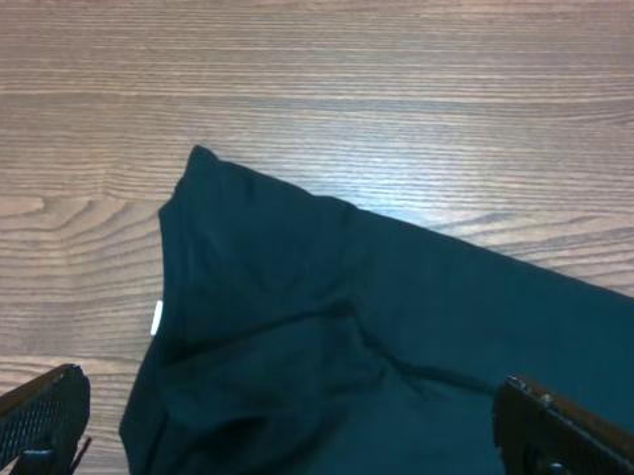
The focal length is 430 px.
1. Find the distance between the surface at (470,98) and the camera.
0.366 m.
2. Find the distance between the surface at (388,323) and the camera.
0.324 m.
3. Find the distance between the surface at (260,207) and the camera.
0.322 m.
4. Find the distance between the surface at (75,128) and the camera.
0.336 m.
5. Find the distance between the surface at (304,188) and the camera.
0.343 m.
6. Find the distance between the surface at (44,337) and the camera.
0.312 m.
